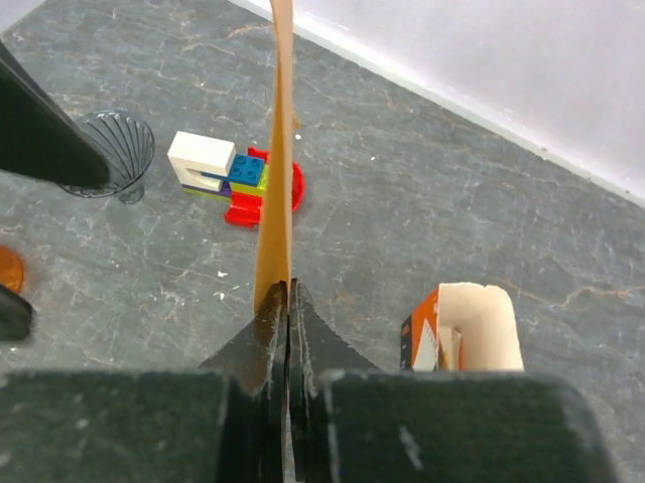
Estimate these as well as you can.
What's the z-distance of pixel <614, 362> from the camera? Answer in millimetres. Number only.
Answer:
462
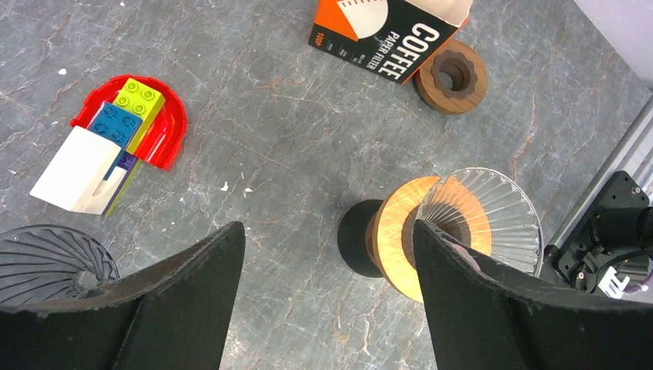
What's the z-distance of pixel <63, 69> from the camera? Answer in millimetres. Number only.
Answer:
344
